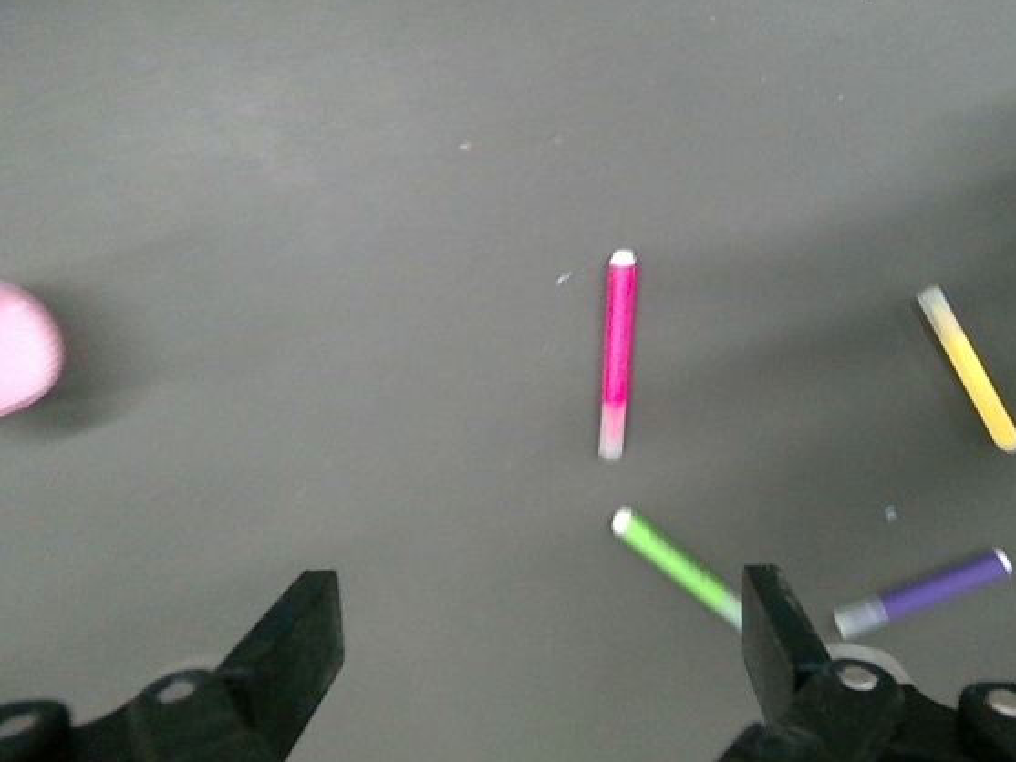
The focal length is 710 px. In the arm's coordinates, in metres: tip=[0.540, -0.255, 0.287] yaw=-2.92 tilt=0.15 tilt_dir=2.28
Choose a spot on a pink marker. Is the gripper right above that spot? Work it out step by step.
Pink marker: at (619, 358)
Where the gripper would land: (539, 346)
Offset right in the picture ≈ 0.049 m
Offset up in the picture ≈ -0.008 m
Picture right, in the arm's axes = (cos(yaw), sin(yaw)) = (cos(-2.92), sin(-2.92)) = (-0.976, -0.220)
Picture up, in the arm's axes = (-sin(yaw), cos(yaw)) = (0.220, -0.976)
Move = offset right × picture right + offset up × picture up = 0.049 × (-0.976, -0.220) + (-0.008) × (0.220, -0.976) = (-0.050, -0.003) m
Goal = tip + move = (0.540, -0.255) + (-0.050, -0.003) = (0.490, -0.258) m
Distance to move = √((-0.050)² + (-0.003)²) = 0.050 m
Lined up (within 0.02 m)? 0.050 ≥ 0.02, so no
